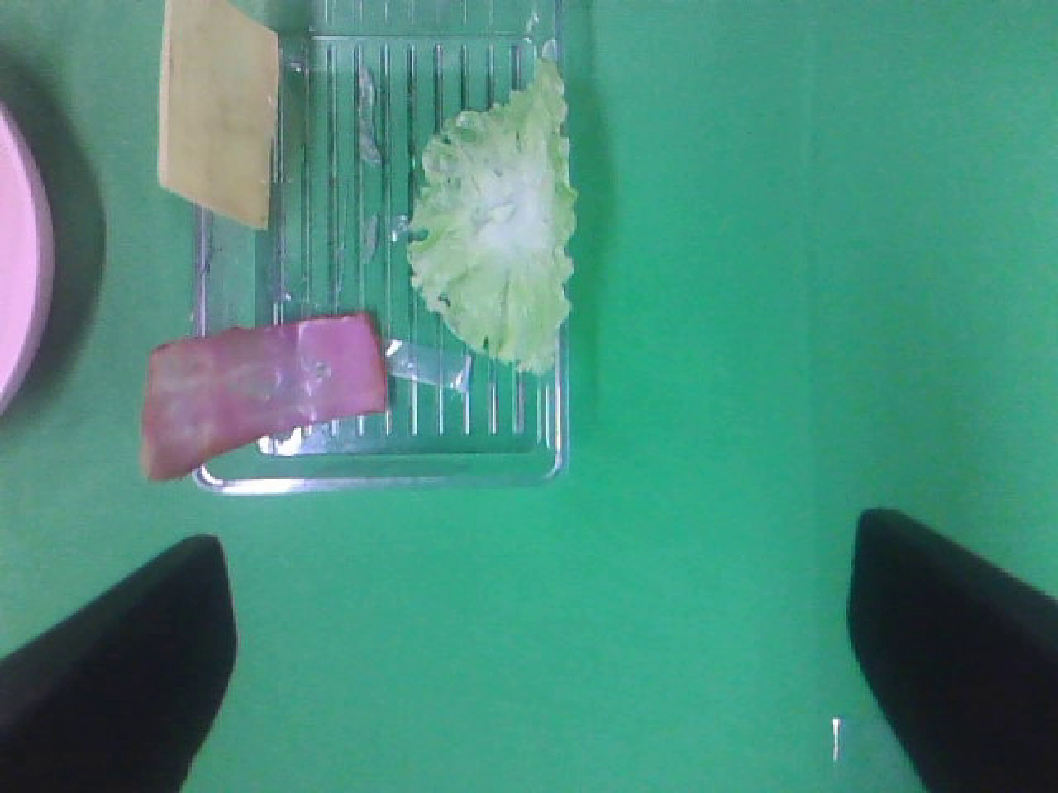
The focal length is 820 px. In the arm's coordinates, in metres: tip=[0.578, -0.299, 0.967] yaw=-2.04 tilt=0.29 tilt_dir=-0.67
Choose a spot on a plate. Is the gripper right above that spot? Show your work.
Plate: at (27, 246)
Where the gripper would land: (483, 395)
Error right in the image ≈ -0.176 m
Error up in the image ≈ 0.058 m
Image right, in the arm's axes = (cos(yaw), sin(yaw)) = (cos(-2.04), sin(-2.04)) = (-0.452, -0.892)
Image up, in the arm's axes = (-sin(yaw), cos(yaw)) = (0.892, -0.452)
Move = error right × image right + error up × image up = -0.176 × (-0.452, -0.892) + 0.058 × (0.892, -0.452) = (0.131, 0.131) m
Target = tip + move = (0.578, -0.299) + (0.131, 0.131) = (0.709, -0.168) m
Length of the move = √(0.131² + 0.131²) = 0.185 m
Lined up (within 0.02 m)? 0.185 ≥ 0.02, so no
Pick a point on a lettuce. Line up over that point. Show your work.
Lettuce: at (493, 218)
Where the gripper would land: (483, 395)
Error right in the image ≈ 0.003 m
Error up in the image ≈ 0.073 m
Image right, in the arm's axes = (cos(yaw), sin(yaw)) = (cos(-2.04), sin(-2.04)) = (-0.452, -0.892)
Image up, in the arm's axes = (-sin(yaw), cos(yaw)) = (0.892, -0.452)
Move = error right × image right + error up × image up = 0.003 × (-0.452, -0.892) + 0.073 × (0.892, -0.452) = (0.064, -0.036) m
Target = tip + move = (0.578, -0.299) + (0.064, -0.036) = (0.642, -0.335) m
Length of the move = √(0.064² + (-0.036)²) = 0.073 m
Lined up before moving (within 0.02 m)? 0.073 ≥ 0.02, so no
